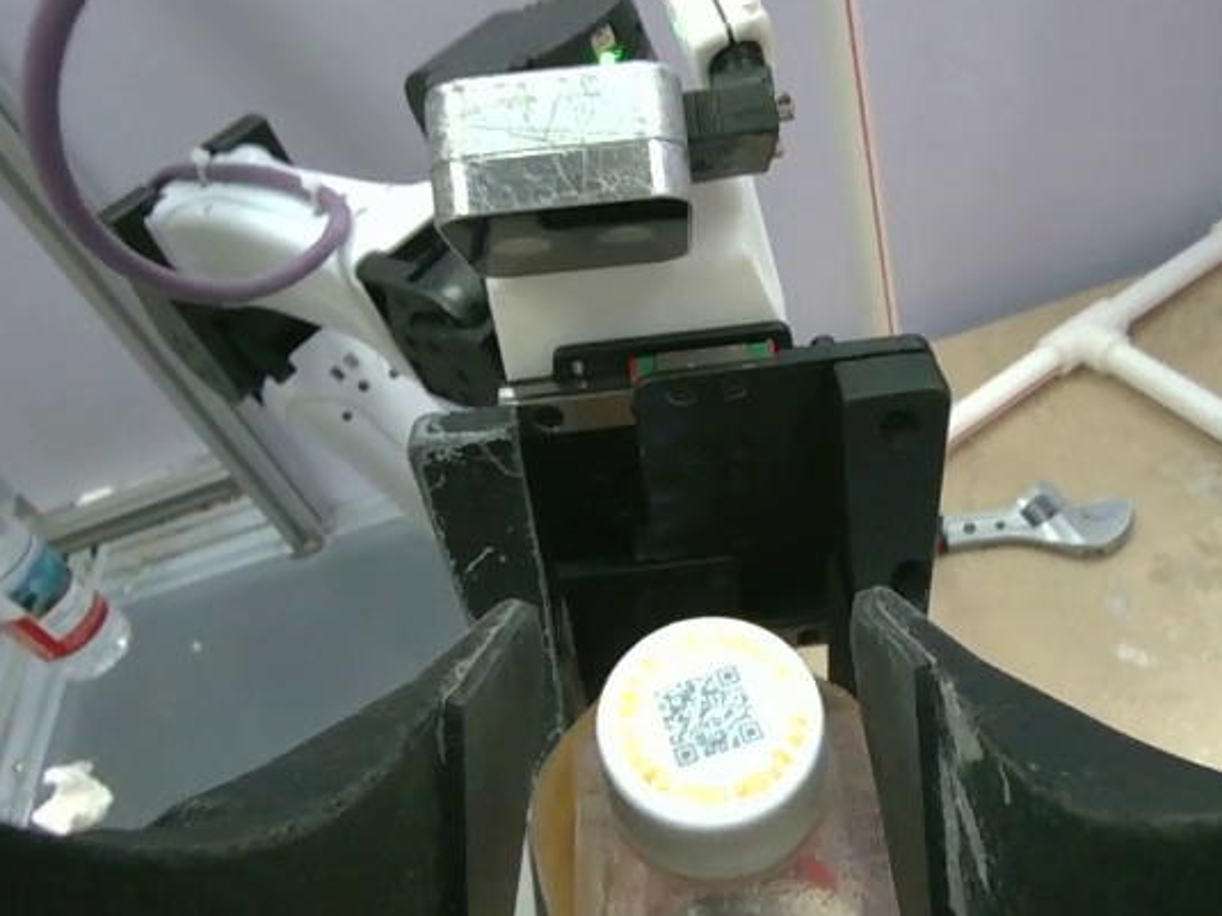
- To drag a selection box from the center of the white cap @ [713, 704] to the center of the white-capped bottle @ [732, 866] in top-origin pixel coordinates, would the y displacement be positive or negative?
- Positive
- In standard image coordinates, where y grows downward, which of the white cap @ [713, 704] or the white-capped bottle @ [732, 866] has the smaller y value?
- The white cap
